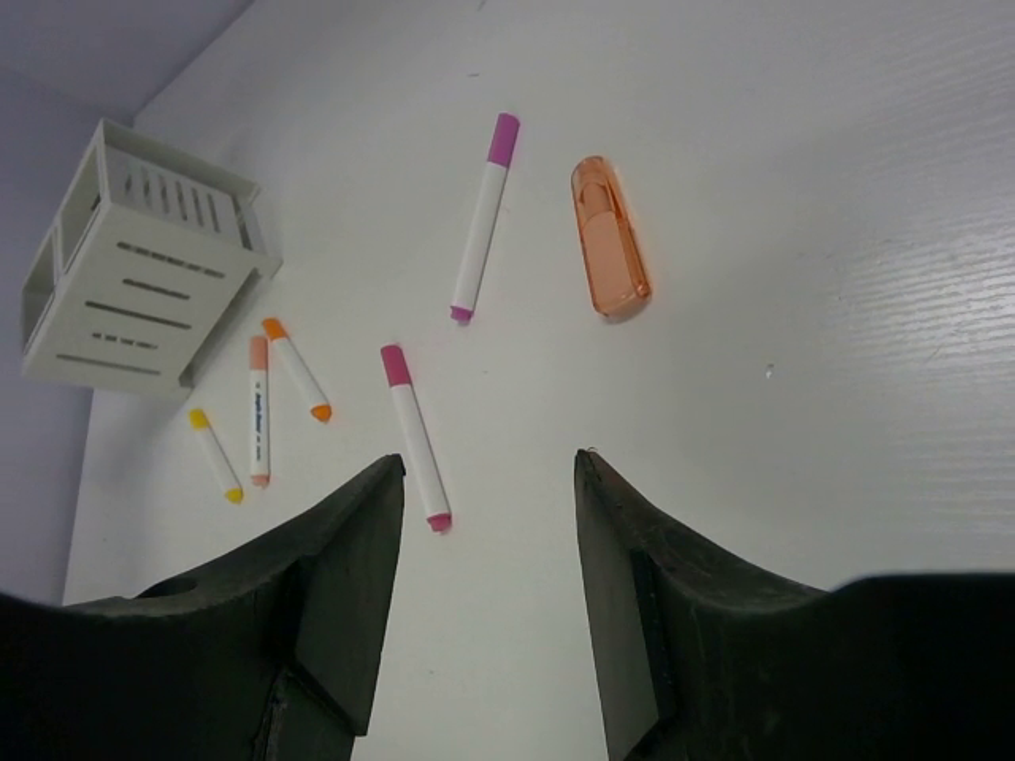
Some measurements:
Query: Width of the orange capsule near (x=609, y=235) please.
Result: 25 mm.
Query: Can you measure the orange capsule near (x=609, y=235) to the box near (x=143, y=262)?
Result: 366 mm.
Query: What's nearer the camera in this picture, the orange capsule near (x=609, y=235) or the box near (x=143, y=262)?
Result: The orange capsule.
